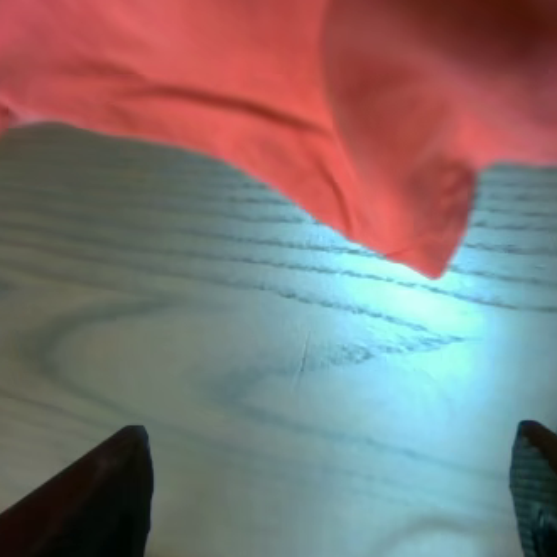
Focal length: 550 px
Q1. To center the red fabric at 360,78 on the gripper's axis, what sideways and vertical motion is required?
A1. right: 0.8cm, up: 5.6cm

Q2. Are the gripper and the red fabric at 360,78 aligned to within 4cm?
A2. no

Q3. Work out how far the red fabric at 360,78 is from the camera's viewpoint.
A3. 14.8cm

